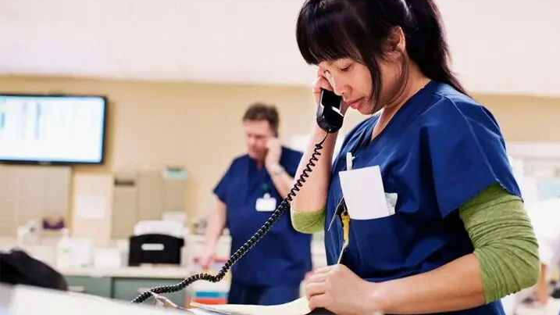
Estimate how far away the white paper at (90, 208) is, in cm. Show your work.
Opposite edges: (75, 206), (107, 206)
Physical size ≈ 27.5 cm
Size in pixels = 107 − 75 = 32 px
Focal length ≈ 600 px
Depth = focal length × physical size / size in pixels = 600 × 27.5 / 32 = 515.6 cm
